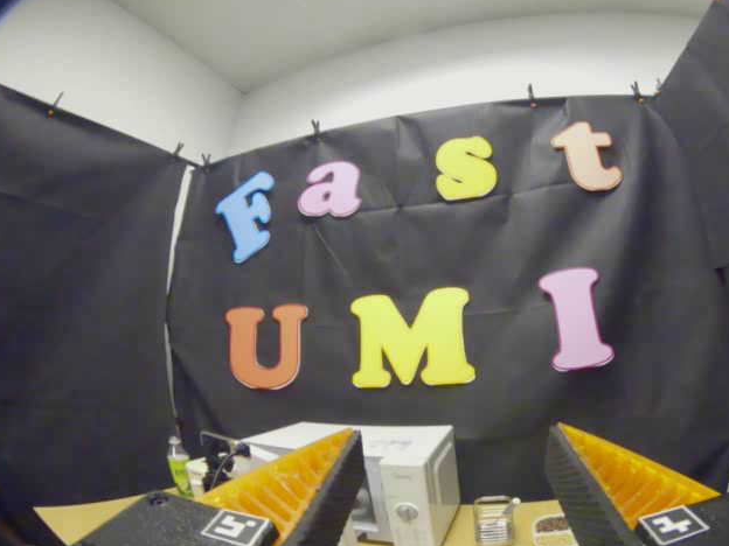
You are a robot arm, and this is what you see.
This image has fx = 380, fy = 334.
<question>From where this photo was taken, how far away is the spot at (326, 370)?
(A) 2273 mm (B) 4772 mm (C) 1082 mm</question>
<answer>C</answer>
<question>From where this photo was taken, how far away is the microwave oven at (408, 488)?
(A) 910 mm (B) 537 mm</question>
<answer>B</answer>
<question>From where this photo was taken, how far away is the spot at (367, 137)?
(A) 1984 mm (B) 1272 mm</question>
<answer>B</answer>
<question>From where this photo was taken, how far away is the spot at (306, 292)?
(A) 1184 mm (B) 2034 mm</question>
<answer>A</answer>
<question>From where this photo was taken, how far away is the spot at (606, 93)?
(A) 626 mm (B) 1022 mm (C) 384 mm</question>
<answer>B</answer>
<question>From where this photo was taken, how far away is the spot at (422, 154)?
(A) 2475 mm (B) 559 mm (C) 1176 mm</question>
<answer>C</answer>
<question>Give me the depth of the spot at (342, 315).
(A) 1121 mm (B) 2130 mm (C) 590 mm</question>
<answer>A</answer>
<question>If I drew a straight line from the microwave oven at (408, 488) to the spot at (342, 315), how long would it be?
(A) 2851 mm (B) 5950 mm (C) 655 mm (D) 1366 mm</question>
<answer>C</answer>
